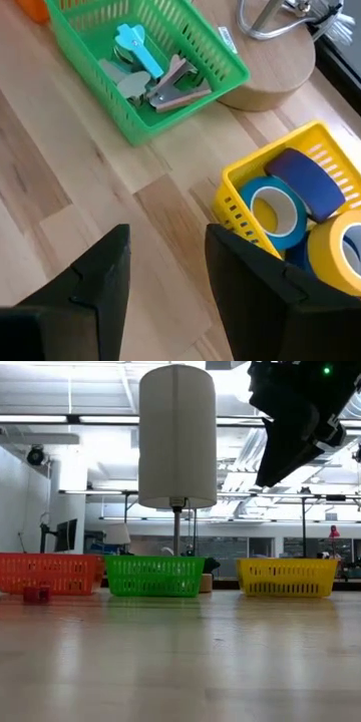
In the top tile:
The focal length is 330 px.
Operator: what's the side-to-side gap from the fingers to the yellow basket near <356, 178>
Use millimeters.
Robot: 159 to the right
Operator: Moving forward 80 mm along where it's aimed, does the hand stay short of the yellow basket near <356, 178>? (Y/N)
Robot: Y.
